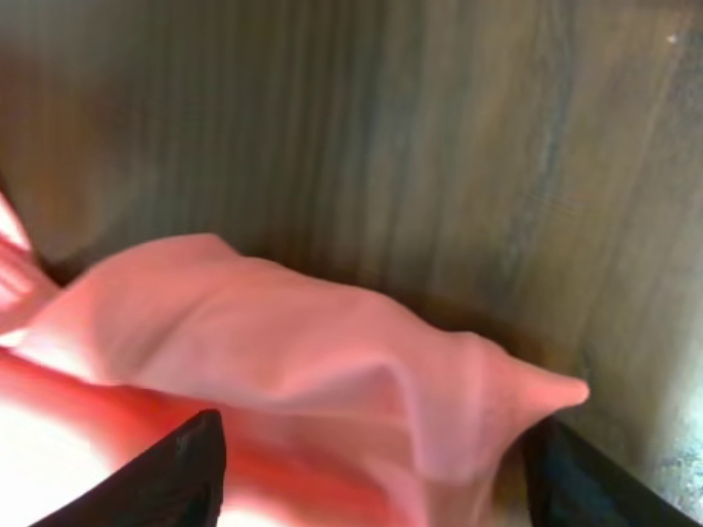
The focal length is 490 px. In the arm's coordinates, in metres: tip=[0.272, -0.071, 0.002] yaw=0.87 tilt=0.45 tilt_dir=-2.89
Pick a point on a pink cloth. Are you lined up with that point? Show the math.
Pink cloth: pixel (375, 404)
Spot straight below the gripper: (375, 452)
Gap right in the image: about 0.002 m
Gap up in the image: about 0.012 m
Image right, in the arm's axes = (cos(yaw), sin(yaw)) = (cos(0.87), sin(0.87)) = (0.645, 0.764)
Image up, in the arm's axes = (-sin(yaw), cos(yaw)) = (-0.764, 0.645)
Move = gap right * image right + gap up * image up = 0.002 * (0.645, 0.764) + 0.012 * (-0.764, 0.645) = (-0.008, 0.009) m
New position = tip + move = (0.272, -0.071) + (-0.008, 0.009) = (0.264, -0.062) m
Length of the move = sqrt((-0.008)^2 + 0.009^2) = 0.012 m
Lined up (within 0.02 m)? 0.012 < 0.02, so yes
